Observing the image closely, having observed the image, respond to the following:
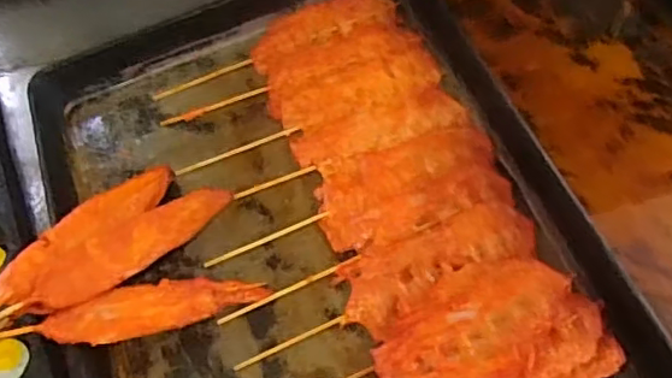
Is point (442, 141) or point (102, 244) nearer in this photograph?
point (102, 244)

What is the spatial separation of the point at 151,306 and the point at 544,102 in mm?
445

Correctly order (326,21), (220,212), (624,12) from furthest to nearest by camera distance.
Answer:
(624,12)
(326,21)
(220,212)

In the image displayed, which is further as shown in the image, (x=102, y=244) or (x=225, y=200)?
(x=225, y=200)

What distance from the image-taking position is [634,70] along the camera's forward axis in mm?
746

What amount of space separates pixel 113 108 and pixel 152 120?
44 millimetres

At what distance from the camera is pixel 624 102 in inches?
28.67

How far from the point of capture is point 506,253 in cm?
57.0

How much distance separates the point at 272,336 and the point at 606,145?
1.268 feet

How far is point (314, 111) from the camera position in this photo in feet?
2.163

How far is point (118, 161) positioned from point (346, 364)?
299 millimetres

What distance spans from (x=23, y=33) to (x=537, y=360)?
2.266ft

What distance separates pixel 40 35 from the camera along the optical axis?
0.839 m

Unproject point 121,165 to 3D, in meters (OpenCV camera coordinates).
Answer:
(-0.209, -0.023, 0.670)

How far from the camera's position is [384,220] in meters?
0.602

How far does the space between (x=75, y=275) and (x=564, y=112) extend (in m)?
0.498

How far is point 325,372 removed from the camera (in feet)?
1.804

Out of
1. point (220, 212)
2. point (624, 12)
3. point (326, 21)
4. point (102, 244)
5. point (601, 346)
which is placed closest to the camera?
point (601, 346)

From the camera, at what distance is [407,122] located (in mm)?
644

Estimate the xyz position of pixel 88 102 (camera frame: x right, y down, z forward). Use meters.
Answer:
(-0.255, -0.089, 0.709)

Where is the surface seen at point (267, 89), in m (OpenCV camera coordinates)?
(-0.068, -0.099, 0.688)

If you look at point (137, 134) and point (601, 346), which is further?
point (137, 134)

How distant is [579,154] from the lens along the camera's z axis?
0.702 m
